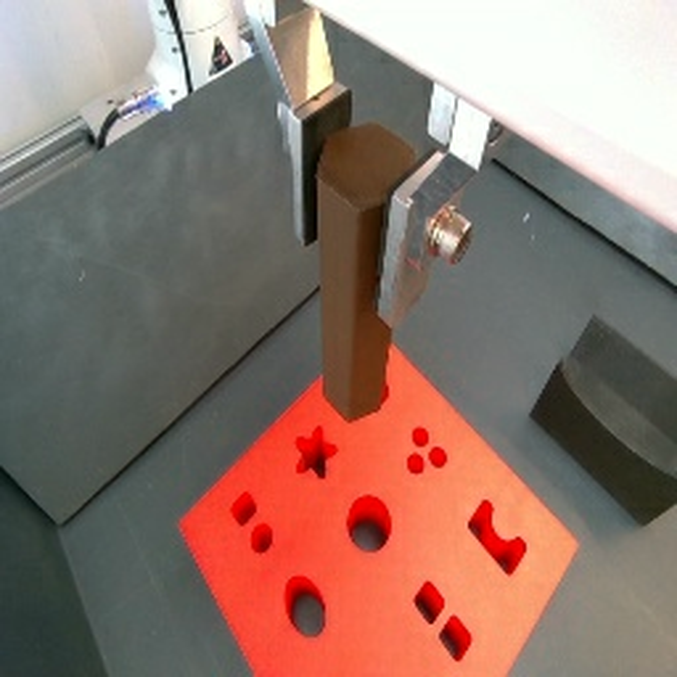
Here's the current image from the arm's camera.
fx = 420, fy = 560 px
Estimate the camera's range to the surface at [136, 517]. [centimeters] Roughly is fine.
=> 40 cm
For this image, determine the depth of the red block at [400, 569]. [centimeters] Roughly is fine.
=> 32 cm
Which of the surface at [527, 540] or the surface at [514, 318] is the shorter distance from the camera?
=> the surface at [527, 540]
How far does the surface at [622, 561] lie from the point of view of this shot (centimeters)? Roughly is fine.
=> 36 cm
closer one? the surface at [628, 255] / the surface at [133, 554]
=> the surface at [133, 554]
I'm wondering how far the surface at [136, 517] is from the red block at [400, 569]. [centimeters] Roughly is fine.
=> 25 cm
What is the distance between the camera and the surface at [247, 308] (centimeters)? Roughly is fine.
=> 46 cm
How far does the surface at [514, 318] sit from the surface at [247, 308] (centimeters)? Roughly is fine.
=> 31 cm
